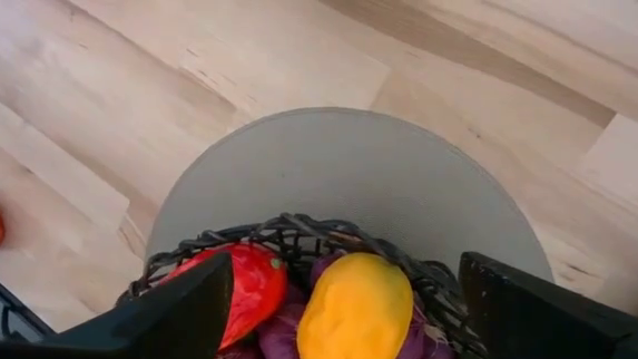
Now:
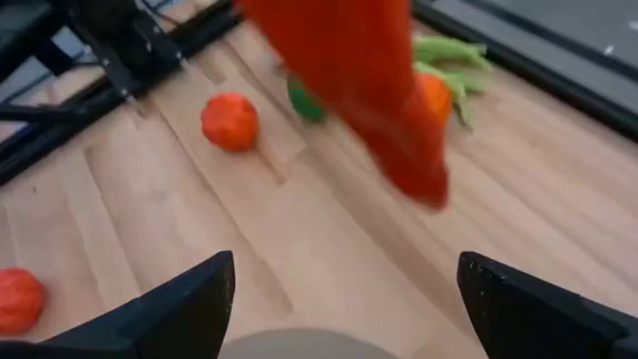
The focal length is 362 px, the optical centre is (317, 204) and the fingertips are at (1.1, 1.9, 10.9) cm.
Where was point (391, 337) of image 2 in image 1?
[347, 91]
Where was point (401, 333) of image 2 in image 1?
[354, 83]
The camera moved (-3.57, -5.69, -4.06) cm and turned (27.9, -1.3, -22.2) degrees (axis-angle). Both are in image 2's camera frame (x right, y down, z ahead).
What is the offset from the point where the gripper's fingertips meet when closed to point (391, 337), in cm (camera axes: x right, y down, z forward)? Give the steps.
Same point in image 1: (347, 91)
Lens distortion: small
With the camera's turn undone = (347, 91) rotated by (-27.9, 1.3, 22.2) degrees = (360, 288)
Parallax in y = 288 - 337 = -49 px
Pixels from centre = 288 - 204 = 84 px
Depth = (focal length * move down - pixels from centre * move ahead) / parallax = (362 * (-5.69) - 84 * (-4.06)) / (-49) = (-2059.78 - (-341.04)) / (-49) = -1718.74 / (-49) = 35.1 cm
Right of the camera = (x - centre x) * depth / focal length = (391 - 317) * 35.1 / 362 = 7.2 cm
Down from the camera = (y - centre y) * depth / focal length = (337 - 204) * 35.1 / 362 = 12.9 cm
Offset = (right, down, depth) - fingertips = (7.2, 12.9, 35.1) - (1.1, 1.9, 10.9) = (6.1, 11.0, 24.2) cm
Would the fingertips close on that exact spot? no
